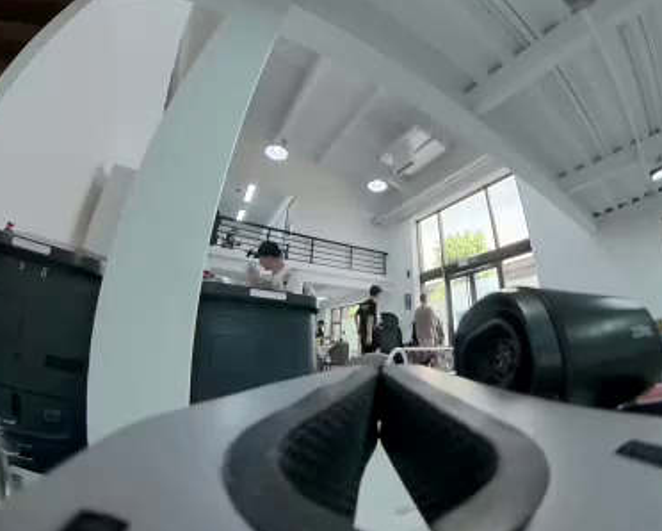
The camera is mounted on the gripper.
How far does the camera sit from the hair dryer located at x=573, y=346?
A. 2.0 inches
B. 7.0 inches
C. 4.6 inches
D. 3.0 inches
D
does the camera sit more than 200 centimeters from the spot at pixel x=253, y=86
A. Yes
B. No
B
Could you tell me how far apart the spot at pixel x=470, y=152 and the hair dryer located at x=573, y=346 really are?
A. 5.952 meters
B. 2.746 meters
A
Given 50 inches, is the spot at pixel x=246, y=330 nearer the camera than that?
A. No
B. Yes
B
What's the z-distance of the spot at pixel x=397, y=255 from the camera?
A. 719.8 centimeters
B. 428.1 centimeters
A
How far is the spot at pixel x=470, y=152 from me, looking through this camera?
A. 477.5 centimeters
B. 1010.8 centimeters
A
